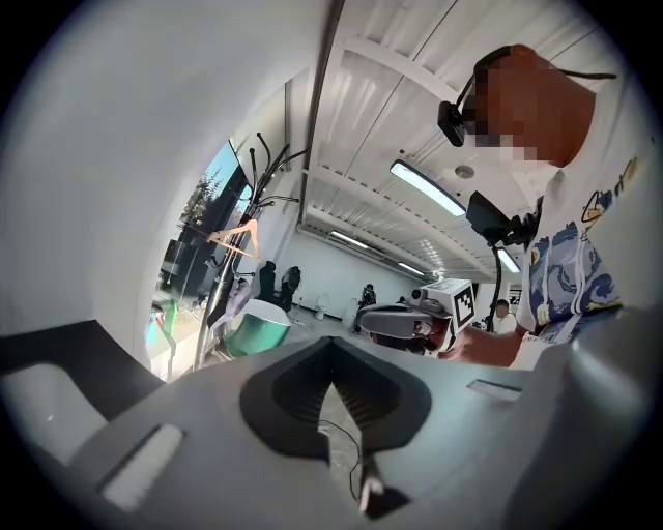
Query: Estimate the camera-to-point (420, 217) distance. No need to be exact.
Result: ~2.7 meters
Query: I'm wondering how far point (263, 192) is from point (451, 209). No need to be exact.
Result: ~2.1 meters
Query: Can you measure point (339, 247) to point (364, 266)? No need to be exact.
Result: ~0.9 meters
